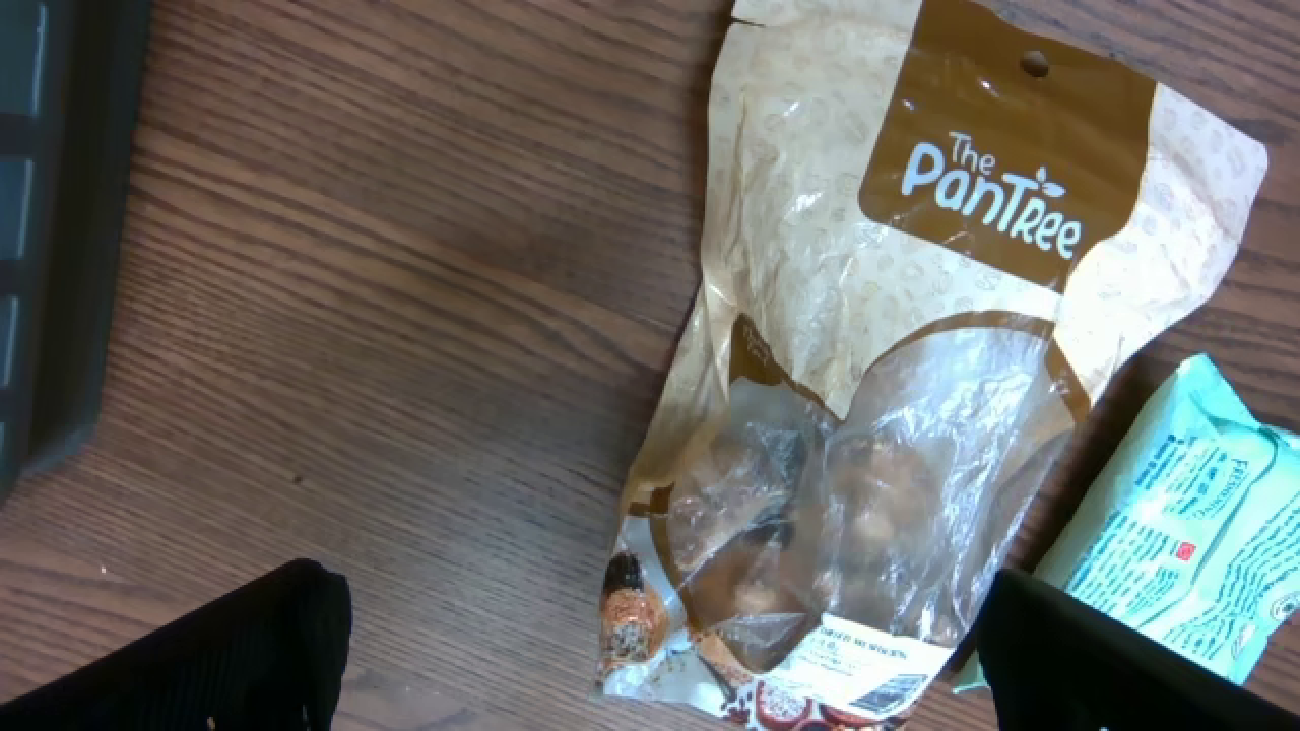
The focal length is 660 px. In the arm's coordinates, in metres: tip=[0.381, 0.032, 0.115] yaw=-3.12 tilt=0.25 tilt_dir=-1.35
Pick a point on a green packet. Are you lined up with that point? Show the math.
Green packet: pixel (1175, 551)
Going straight down, the gripper lands at: (667, 400)
Offset right in the image ≈ 0.148 m
Offset up in the image ≈ -0.036 m
Image right, in the arm's axes = (cos(yaw), sin(yaw)) = (cos(-3.12), sin(-3.12)) = (-1.000, -0.022)
Image up, in the arm's axes = (-sin(yaw), cos(yaw)) = (0.022, -1.000)
Move = offset right * image right + offset up * image up = 0.148 * (-1.000, -0.022) + (-0.036) * (0.022, -1.000) = (-0.149, 0.033) m
Target = tip + move = (0.381, 0.032) + (-0.149, 0.033) = (0.232, 0.065) m
Length of the move = sqrt((-0.149)^2 + 0.033^2) = 0.153 m
Lined up (within 0.02 m)? 0.153 >= 0.02, so no
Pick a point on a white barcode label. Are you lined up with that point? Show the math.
White barcode label: pixel (860, 669)
Going straight down, the gripper lands at: (667, 400)
Offset right in the image ≈ 0.058 m
Offset up in the image ≈ -0.069 m
Image right, in the arm's axes = (cos(yaw), sin(yaw)) = (cos(-3.12), sin(-3.12)) = (-1.000, -0.022)
Image up, in the arm's axes = (-sin(yaw), cos(yaw)) = (0.022, -1.000)
Move = offset right * image right + offset up * image up = 0.058 * (-1.000, -0.022) + (-0.069) * (0.022, -1.000) = (-0.060, 0.068) m
Target = tip + move = (0.381, 0.032) + (-0.060, 0.068) = (0.321, 0.100) m
Length of the move = sqrt((-0.060)^2 + 0.068^2) = 0.091 m
Lined up (within 0.02 m)? 0.091 >= 0.02, so no
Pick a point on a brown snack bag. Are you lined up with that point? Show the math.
Brown snack bag: pixel (982, 200)
Going straight down, the gripper lands at: (667, 400)
Offset right in the image ≈ 0.076 m
Offset up in the image ≈ 0.060 m
Image right, in the arm's axes = (cos(yaw), sin(yaw)) = (cos(-3.12), sin(-3.12)) = (-1.000, -0.022)
Image up, in the arm's axes = (-sin(yaw), cos(yaw)) = (0.022, -1.000)
Move = offset right * image right + offset up * image up = 0.076 * (-1.000, -0.022) + 0.060 * (0.022, -1.000) = (-0.075, -0.062) m
Target = tip + move = (0.381, 0.032) + (-0.075, -0.062) = (0.306, -0.030) m
Length of the move = sqrt((-0.075)^2 + (-0.062)^2) = 0.097 m
Lined up (within 0.02 m)? 0.097 >= 0.02, so no
